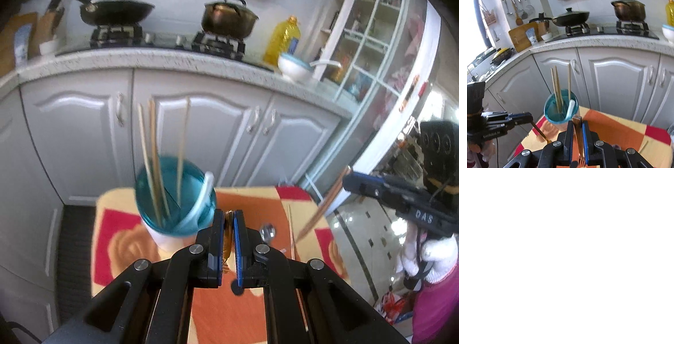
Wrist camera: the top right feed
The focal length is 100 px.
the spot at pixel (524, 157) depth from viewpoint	53 mm
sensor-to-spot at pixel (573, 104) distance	296 mm
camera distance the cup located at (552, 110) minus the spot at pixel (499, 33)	-555 mm
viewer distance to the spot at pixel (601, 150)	61 mm
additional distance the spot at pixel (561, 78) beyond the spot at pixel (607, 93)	174 mm
